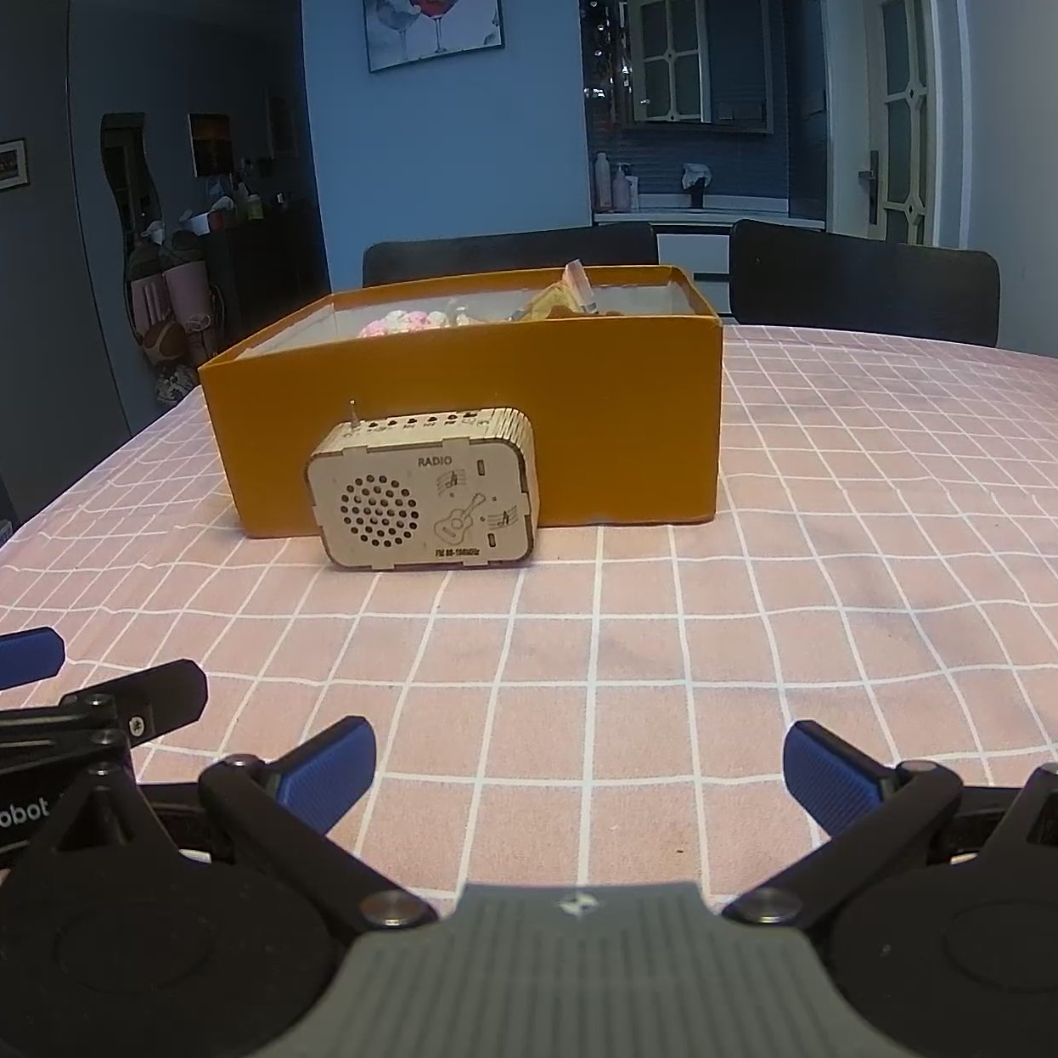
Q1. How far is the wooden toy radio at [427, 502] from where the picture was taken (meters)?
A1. 0.30

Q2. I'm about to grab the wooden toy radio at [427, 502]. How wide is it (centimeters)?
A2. 8

